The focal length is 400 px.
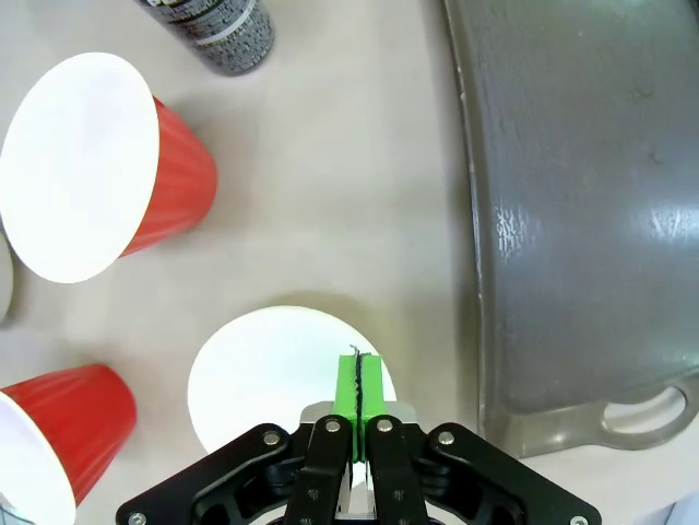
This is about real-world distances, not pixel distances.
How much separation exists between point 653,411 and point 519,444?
129 mm

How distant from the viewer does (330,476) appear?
0.266 ft

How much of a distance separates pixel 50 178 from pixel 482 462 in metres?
0.186

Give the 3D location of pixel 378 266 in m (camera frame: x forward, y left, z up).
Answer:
(0.235, -0.014, 0.003)

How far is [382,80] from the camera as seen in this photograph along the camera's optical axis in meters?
0.221

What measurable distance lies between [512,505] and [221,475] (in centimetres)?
6.7

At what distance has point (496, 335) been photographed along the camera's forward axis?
0.235 meters

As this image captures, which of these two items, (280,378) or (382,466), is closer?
(382,466)

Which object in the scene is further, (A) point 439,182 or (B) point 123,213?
(A) point 439,182

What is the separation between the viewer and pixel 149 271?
242 millimetres

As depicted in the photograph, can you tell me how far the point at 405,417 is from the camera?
109mm

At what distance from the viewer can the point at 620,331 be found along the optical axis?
230 millimetres

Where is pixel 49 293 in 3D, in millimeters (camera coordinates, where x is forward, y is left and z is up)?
(249, 242, -18)

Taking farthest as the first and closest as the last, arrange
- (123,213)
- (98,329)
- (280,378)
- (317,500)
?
1. (98,329)
2. (280,378)
3. (123,213)
4. (317,500)

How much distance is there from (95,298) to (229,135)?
15.4 cm

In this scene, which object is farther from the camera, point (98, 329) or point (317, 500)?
point (98, 329)

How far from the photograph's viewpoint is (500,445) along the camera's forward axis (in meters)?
0.224

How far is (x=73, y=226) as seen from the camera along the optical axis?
0.134 metres

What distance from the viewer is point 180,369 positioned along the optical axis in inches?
9.82

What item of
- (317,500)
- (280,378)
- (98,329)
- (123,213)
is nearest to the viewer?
(317,500)

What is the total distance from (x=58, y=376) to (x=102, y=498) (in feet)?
0.526

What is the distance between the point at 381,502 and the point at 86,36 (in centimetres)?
35.1

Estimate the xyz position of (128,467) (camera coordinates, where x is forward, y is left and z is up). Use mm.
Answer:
(263, 188, -163)
